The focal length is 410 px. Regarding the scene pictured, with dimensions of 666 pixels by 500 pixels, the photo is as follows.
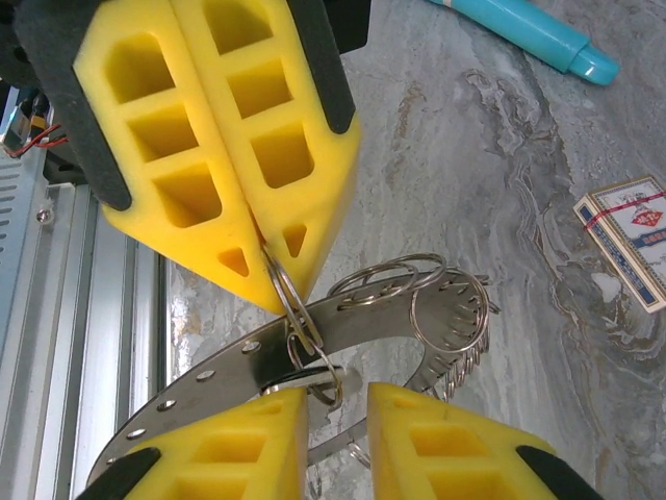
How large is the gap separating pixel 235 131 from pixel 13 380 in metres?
0.26

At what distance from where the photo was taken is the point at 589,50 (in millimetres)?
352

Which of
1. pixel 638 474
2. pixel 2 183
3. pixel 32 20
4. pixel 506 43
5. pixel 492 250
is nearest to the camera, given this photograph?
pixel 32 20

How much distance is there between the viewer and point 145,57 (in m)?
0.07

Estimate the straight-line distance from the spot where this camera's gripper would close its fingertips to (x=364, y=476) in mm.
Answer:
154

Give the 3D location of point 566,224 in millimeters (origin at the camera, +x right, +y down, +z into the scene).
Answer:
(171, -19, 298)

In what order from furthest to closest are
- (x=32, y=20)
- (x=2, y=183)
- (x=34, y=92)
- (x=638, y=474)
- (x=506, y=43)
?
(x=506, y=43) > (x=34, y=92) > (x=2, y=183) > (x=638, y=474) > (x=32, y=20)

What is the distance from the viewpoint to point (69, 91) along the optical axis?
70 millimetres

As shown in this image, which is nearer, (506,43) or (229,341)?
(229,341)

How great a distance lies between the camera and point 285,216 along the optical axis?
0.08 m

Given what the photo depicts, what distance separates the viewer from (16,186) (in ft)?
1.00

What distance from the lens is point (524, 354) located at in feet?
0.83

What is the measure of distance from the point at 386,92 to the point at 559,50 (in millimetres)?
158

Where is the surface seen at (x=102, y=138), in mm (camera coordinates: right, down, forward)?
(-41, -20, 72)

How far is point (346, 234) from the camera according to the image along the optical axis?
0.29 m

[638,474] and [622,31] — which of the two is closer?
[638,474]

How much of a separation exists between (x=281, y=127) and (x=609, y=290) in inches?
11.15

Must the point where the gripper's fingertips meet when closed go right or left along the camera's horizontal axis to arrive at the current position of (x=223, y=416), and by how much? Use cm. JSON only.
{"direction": "left", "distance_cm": 2.2}

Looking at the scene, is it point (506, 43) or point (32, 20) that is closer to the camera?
point (32, 20)

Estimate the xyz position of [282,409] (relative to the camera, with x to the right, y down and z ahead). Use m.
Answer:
(-0.010, 0.031, 0.078)

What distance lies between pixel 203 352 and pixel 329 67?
215 millimetres

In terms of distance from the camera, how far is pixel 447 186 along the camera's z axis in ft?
1.02

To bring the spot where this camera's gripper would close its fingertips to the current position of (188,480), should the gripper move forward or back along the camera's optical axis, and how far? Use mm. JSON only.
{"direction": "back", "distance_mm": 35}

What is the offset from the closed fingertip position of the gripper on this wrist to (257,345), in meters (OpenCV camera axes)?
(-0.019, -0.013, 0.003)

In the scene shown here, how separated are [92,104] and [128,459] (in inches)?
2.35

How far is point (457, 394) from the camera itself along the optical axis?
0.788ft

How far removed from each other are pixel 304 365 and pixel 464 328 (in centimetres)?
5.4
